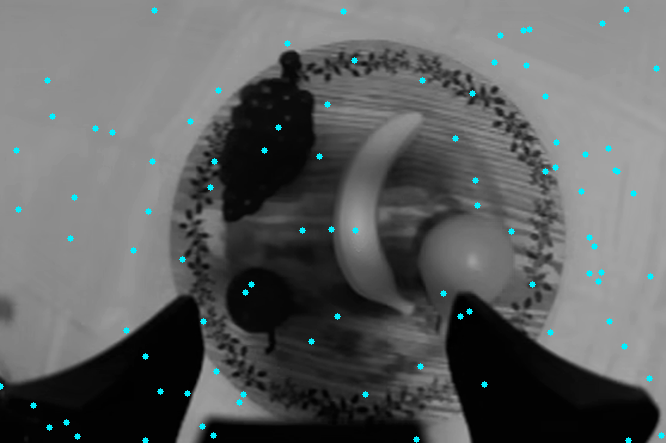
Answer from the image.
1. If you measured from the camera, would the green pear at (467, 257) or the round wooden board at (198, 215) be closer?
The green pear
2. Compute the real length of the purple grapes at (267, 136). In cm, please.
12 centimeters
